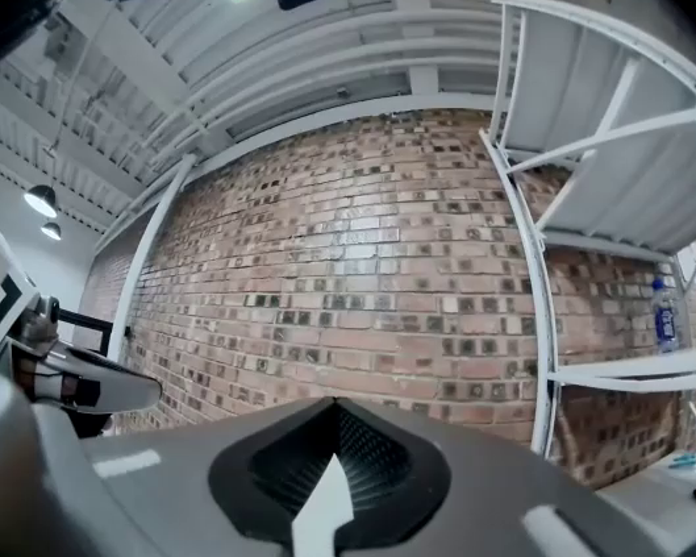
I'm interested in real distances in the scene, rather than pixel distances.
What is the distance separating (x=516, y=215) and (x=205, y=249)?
4.830ft

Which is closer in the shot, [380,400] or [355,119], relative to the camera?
[380,400]

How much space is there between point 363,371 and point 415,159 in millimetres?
919

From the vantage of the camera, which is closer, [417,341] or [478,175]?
[417,341]

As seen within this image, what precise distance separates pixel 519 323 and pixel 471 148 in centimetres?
83.3

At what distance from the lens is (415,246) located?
0.668 metres

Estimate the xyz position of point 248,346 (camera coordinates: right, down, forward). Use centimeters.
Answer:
(-38.4, 25.9, 68.0)

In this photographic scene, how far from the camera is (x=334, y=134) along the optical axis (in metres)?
1.096

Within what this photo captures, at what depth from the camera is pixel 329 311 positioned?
65.4 centimetres

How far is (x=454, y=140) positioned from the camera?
2.782ft

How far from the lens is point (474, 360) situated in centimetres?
48.3

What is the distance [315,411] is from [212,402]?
0.882 meters

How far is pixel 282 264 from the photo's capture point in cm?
78.9

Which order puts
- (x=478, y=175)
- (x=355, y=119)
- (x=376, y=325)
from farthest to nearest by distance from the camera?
(x=355, y=119) → (x=478, y=175) → (x=376, y=325)

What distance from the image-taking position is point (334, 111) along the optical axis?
1.233 metres

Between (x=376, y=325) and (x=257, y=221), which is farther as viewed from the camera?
(x=257, y=221)

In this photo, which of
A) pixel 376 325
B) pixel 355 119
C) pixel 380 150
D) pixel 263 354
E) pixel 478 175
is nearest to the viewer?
pixel 376 325

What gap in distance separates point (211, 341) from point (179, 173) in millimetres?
1768

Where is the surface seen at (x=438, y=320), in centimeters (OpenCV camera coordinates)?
(27.0, 12.1, 55.4)

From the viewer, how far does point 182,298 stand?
0.914 m

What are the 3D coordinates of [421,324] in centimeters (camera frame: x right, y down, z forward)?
(22.0, 13.4, 56.2)

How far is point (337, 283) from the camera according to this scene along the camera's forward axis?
68.8 centimetres

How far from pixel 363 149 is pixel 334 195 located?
1.155 feet
